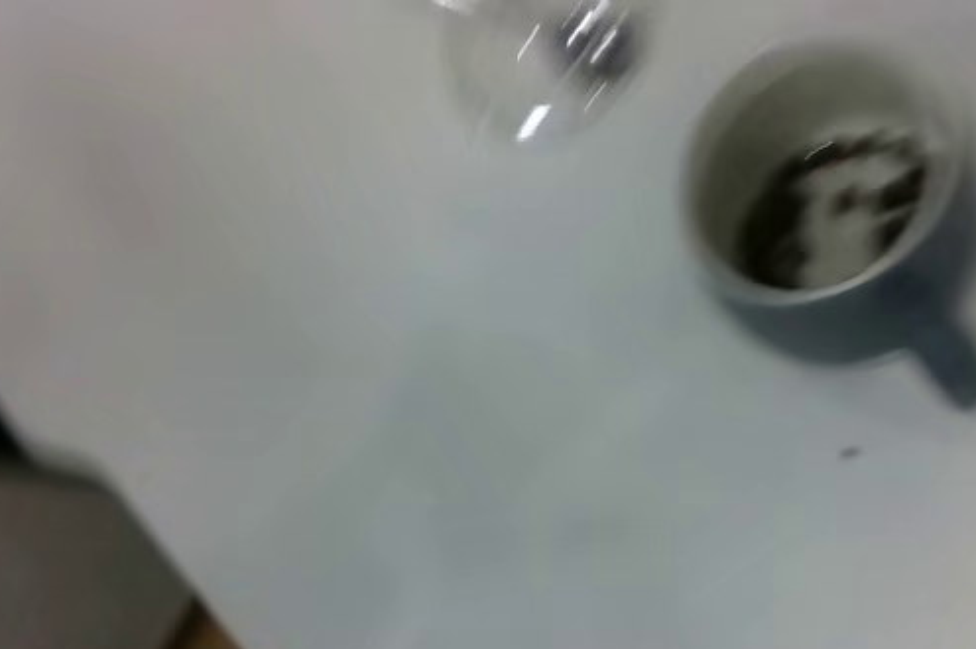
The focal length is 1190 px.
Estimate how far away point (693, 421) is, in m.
0.44
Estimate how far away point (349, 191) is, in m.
0.51
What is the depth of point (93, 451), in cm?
56.3
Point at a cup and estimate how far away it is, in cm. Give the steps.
Position in the image: (799, 97)
Opposite edges: (811, 44), (846, 362)
Size in pixels = √((846 - 811)² + (362 - 44)²) = 320 px
True size ≈ 10.5 cm
Depth = focal length × true size / size in pixels = 1190 × 10.5 / 320 = 39.0 cm
